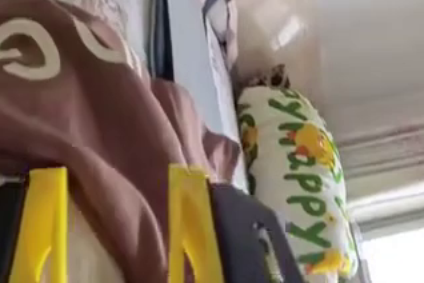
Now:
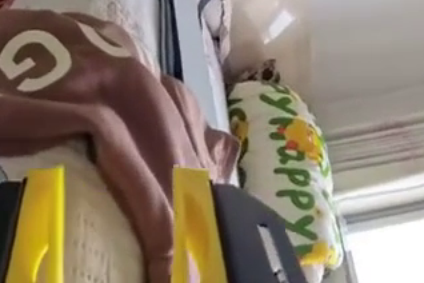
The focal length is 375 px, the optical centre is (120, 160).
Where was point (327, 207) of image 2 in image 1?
[340, 214]
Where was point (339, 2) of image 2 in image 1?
[347, 4]
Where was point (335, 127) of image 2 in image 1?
[347, 132]
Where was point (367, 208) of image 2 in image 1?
[382, 215]
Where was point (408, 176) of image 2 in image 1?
[423, 181]
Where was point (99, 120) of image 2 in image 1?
moved
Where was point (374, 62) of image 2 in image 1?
[385, 65]
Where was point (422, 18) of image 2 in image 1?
out of view
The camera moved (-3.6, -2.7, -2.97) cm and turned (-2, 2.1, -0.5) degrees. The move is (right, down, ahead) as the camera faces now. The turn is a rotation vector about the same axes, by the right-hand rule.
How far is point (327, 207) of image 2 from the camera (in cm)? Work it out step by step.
In image 1: (340, 214)
Lens distortion: too large to triangulate
Depth: about 177.8 cm
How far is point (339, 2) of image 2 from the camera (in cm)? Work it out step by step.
In image 1: (347, 4)
Lens distortion: too large to triangulate
Depth: about 217.4 cm
